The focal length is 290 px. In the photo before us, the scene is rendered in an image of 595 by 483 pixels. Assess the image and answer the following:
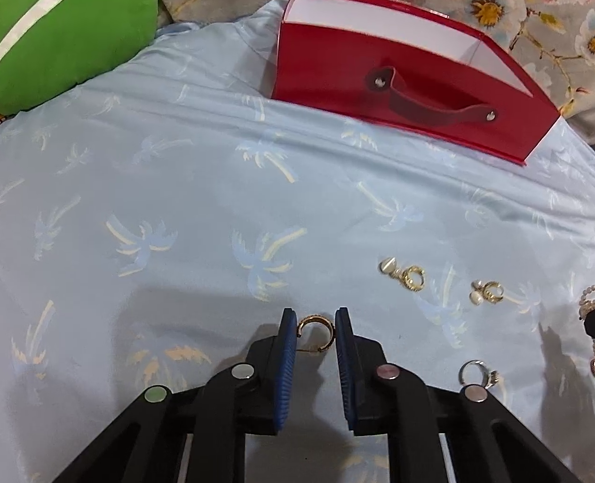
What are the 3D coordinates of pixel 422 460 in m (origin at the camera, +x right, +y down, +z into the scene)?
(0.024, 0.044, 0.042)

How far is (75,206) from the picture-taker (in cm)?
16.1

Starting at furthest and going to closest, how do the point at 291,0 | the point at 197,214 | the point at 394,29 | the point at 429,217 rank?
the point at 394,29
the point at 291,0
the point at 429,217
the point at 197,214

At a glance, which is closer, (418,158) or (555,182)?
(418,158)

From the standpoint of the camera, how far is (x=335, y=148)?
0.220m

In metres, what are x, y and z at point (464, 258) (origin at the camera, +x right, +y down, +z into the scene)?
(0.115, 0.012, 0.176)

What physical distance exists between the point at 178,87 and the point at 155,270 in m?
0.225

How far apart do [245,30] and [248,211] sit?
13.85 inches

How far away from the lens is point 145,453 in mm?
43

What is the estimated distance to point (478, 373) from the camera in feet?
0.415

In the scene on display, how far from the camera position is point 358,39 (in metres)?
0.194

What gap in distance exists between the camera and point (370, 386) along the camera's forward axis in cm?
7.3

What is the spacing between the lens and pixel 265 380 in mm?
75

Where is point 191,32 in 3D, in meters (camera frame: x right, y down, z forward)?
(-0.180, -0.342, 0.362)

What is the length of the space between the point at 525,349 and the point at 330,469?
14.4cm

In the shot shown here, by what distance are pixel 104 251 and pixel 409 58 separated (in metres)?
0.274

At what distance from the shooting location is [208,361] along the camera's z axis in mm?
120

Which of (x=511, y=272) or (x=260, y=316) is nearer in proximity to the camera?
(x=260, y=316)

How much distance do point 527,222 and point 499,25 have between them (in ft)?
1.457

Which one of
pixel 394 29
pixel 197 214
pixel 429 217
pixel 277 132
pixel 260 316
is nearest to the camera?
pixel 260 316

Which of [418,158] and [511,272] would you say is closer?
[511,272]

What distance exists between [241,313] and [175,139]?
15.7cm

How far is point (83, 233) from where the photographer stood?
14.9cm
